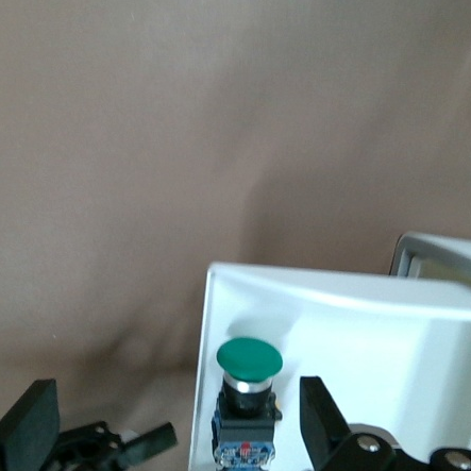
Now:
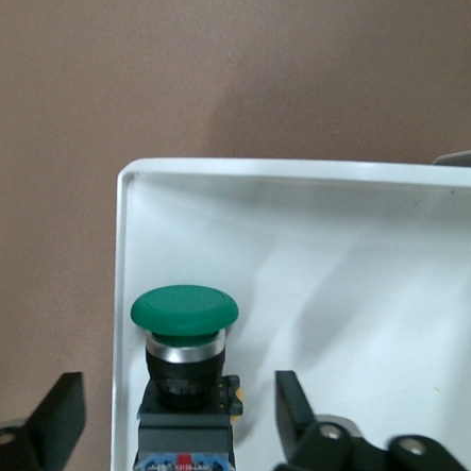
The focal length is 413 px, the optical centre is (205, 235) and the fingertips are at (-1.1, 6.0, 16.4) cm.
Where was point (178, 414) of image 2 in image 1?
[243, 419]
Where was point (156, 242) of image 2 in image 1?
[229, 312]
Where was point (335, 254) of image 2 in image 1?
[340, 321]
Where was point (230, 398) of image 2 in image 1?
[273, 408]
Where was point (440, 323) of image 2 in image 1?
[403, 353]
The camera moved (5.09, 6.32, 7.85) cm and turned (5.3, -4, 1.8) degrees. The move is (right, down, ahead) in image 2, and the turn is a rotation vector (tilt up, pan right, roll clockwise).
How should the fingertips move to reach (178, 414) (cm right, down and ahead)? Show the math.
In image 1: (243, 419)
Lens distortion: small
Without the rotation = (243, 419) rotated by (-5.3, 4, -1.8) degrees = (282, 467)
Parallax in x = 282 − 178 = 104 px
Pixels from centre = 282 − 205 = 77 px
Depth = (focal length × move right − pixels from centre × move ahead) / parallax = (413 × 5.09 − 77 × 7.85) / 104 = (2102.17 − 604.45) / 104 = 1497.72 / 104 = 14.4 cm
Right of the camera = (x − centre x) × depth / focal length = (178 − 205) × 14.4 / 413 = -0.9 cm
Down from the camera = (y − centre y) × depth / focal length = (414 − 235) × 14.4 / 413 = 6.2 cm
Offset = (right, down, depth) − fingertips = (-0.9, 6.2, 14.4) − (-1.1, 6.0, 16.4) = (0.2, 0.2, -2.0) cm
Between the fingers? yes
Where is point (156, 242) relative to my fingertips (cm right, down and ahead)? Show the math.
In image 1: (229, 312)
Lens distortion: small
Without the rotation = (229, 312) rotated by (-5.3, 4, -1.8) degrees = (262, 352)
Parallax in y = 352 − 242 = 110 px
Pixels from centre = 352 − 235 = 117 px
Depth = (focal length × move down − pixels from centre × move ahead) / parallax = (413 × 6.32 − 117 × 7.85) / 110 = (2610.16 − 918.45) / 110 = 1691.71 / 110 = 15.4 cm
Right of the camera = (x − centre x) × depth / focal length = (156 − 205) × 15.4 / 413 = -1.8 cm
Down from the camera = (y − centre y) × depth / focal length = (242 − 235) × 15.4 / 413 = 0.3 cm
Offset = (right, down, depth) − fingertips = (-1.8, 0.3, 15.4) − (-1.1, 6.0, 16.4) = (-0.7, -5.7, -1.0) cm
Between the fingers? no
